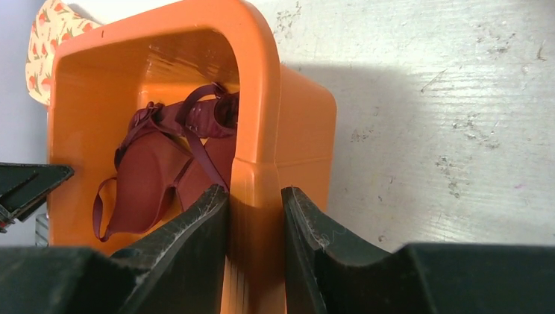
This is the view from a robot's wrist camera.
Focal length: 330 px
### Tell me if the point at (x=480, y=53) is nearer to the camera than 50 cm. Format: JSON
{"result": true}

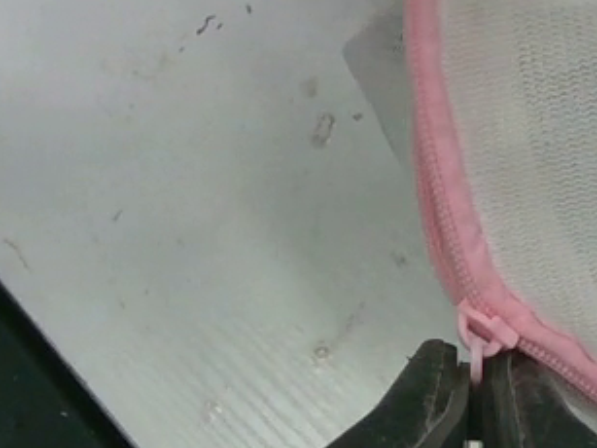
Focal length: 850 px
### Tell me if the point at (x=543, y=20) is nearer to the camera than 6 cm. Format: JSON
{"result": false}

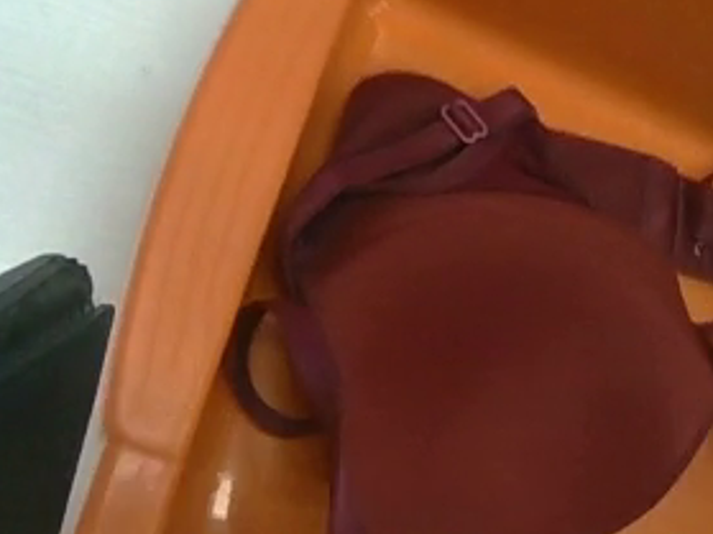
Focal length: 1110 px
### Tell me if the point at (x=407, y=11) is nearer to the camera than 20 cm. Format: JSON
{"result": false}

